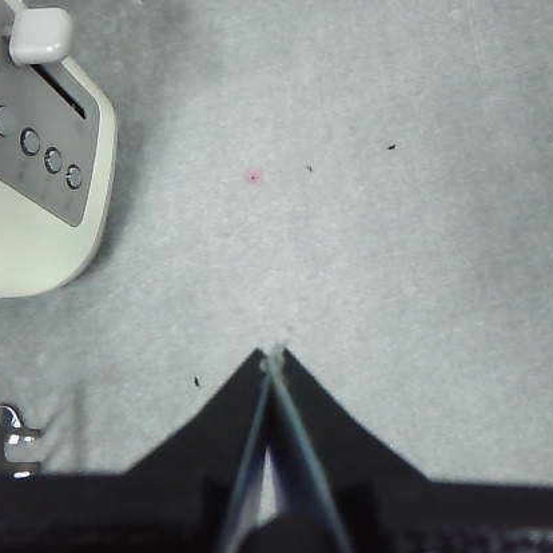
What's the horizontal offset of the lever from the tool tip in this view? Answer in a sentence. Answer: It's 11.0 cm to the left.
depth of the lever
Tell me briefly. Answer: Depth: 27.7 cm.
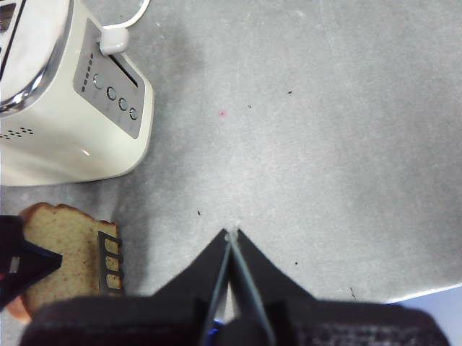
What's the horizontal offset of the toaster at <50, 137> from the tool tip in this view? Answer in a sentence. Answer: It's 17.0 cm to the left.
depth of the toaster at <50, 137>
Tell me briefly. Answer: Depth: 30.1 cm.
